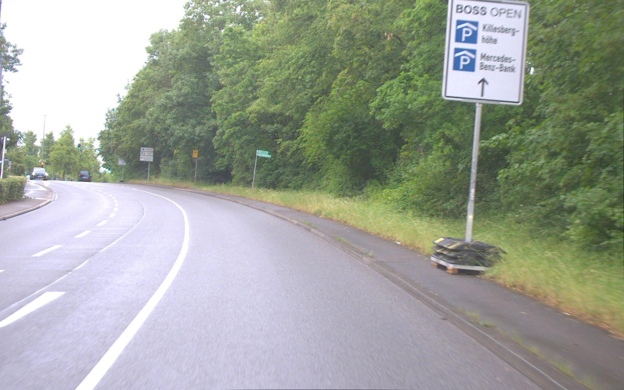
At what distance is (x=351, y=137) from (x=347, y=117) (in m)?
1.33

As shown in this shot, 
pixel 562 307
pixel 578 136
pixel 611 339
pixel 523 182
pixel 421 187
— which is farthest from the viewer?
pixel 421 187

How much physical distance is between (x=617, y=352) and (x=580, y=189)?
15153mm

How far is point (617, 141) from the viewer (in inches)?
748

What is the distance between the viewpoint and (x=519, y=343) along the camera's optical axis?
970 centimetres

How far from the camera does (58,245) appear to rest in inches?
908

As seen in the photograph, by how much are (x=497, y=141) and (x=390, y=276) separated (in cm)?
1130

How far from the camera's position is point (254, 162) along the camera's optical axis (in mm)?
77023

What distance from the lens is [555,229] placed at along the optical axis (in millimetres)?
23246

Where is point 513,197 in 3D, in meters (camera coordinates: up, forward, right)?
(-0.15, 28.51, 5.22)

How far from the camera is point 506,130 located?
1084 inches

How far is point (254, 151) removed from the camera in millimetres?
73634

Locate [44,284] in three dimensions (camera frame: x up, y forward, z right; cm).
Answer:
(-125, 1493, -356)

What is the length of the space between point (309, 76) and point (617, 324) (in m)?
32.4

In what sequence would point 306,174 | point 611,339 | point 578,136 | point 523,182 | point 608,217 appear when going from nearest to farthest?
1. point 611,339
2. point 608,217
3. point 578,136
4. point 523,182
5. point 306,174

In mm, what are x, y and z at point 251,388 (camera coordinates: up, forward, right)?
(-1412, 7997, -420)

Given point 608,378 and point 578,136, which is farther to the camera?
point 578,136

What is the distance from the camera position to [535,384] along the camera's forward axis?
8.38 m

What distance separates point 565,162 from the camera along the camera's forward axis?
72.0 feet

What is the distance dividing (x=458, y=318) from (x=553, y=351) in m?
2.45

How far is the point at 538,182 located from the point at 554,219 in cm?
197

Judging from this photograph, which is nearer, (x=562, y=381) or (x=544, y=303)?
(x=562, y=381)

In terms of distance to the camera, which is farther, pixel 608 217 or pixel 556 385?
pixel 608 217
